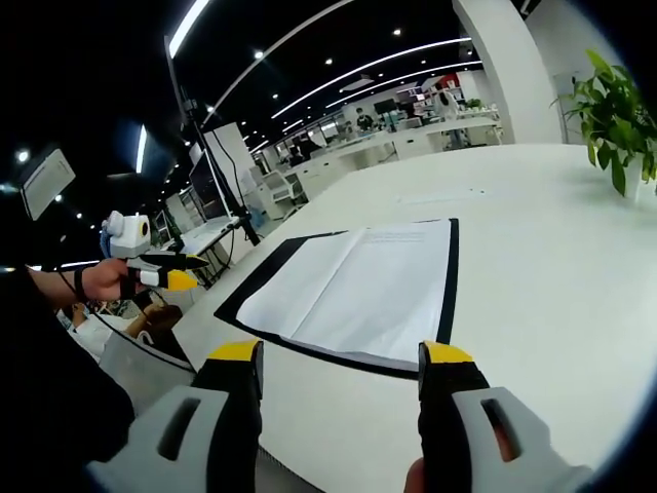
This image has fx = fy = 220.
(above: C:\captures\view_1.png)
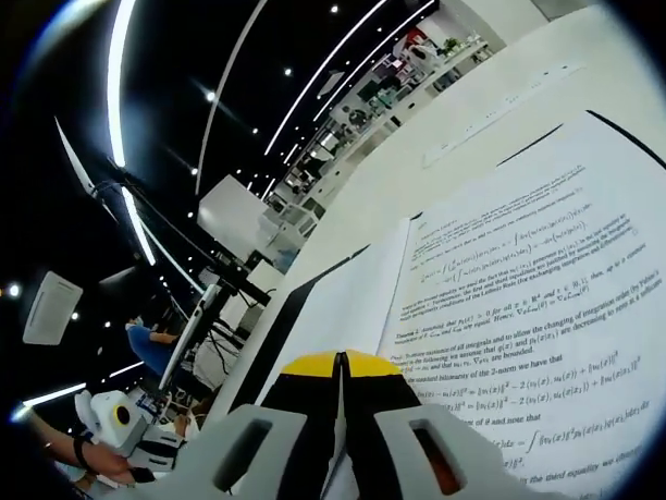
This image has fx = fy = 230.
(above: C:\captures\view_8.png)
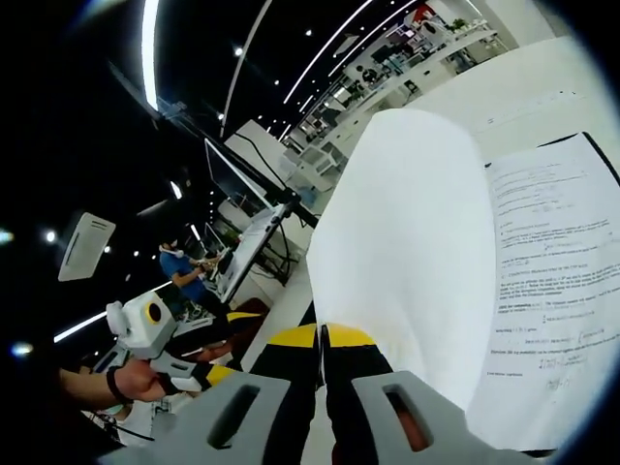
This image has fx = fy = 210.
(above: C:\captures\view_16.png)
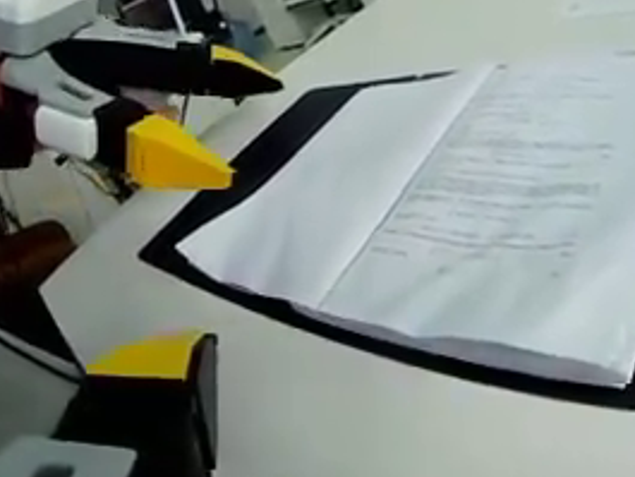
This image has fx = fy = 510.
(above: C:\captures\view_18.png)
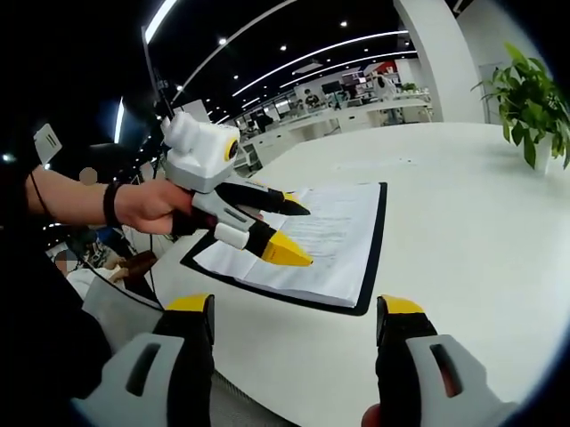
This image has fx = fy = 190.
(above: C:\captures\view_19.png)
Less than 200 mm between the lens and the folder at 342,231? no
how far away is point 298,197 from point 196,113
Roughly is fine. 5032 mm
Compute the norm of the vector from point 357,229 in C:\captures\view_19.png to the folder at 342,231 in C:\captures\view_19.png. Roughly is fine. 26 mm
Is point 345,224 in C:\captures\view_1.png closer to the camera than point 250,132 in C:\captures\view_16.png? yes
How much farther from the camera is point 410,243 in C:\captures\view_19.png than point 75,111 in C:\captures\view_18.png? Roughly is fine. 34 mm
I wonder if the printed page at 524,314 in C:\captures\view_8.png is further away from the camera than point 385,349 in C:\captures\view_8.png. no
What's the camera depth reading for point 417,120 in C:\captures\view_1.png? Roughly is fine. 3357 mm
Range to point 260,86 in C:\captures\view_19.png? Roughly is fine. 4679 mm
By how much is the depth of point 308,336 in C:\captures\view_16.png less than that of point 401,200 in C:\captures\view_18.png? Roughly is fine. 265 mm
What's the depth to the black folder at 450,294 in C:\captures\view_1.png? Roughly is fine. 247 mm
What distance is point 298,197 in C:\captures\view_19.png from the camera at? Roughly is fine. 477 mm
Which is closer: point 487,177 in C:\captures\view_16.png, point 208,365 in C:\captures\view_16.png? point 208,365 in C:\captures\view_16.png
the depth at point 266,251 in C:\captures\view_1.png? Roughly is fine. 661 mm
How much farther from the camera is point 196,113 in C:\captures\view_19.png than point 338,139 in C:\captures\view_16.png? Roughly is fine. 1302 mm
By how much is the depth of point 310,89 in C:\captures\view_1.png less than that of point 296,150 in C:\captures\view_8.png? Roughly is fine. 1022 mm
